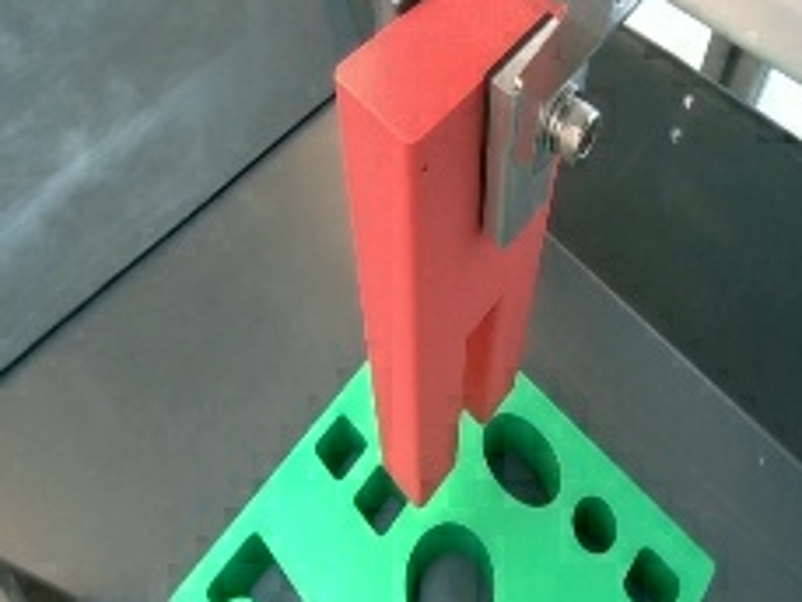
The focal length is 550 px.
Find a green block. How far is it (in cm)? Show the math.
Position in the image: (576, 575)
Opposite edges: (211, 549), (702, 549)
Size in pixels = 702 − 211 = 491 px
Real size ≈ 29.6 cm
Distance from the camera = focal length × real size ÷ size in pixels = 550 × 29.6 ÷ 491 = 33.2 cm
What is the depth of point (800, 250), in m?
0.34
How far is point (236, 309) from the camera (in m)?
0.47
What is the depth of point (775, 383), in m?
0.38
